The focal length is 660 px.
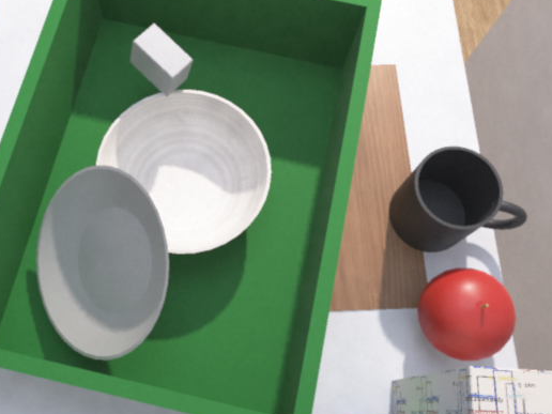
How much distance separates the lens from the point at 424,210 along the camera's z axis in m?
0.60

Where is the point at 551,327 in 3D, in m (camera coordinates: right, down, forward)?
(0.428, 0.188, 1.078)

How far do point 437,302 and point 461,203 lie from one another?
138 mm

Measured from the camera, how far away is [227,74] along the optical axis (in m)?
0.71

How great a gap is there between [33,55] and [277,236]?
11.44 inches

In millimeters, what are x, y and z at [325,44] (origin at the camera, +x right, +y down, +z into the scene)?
(52, -170, 689)

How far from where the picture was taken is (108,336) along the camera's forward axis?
56.7cm

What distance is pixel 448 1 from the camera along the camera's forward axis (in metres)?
0.77

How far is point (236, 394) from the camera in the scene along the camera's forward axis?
0.61m

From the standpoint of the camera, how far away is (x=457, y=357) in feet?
1.99

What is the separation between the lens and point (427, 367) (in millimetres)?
644

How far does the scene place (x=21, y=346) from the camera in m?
0.60

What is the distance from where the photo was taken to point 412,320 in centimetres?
65.6

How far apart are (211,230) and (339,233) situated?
5.86 inches

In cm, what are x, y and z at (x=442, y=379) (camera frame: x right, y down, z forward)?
(12.2, 12.7, 50.4)

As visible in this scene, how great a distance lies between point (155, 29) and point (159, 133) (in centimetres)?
11.0
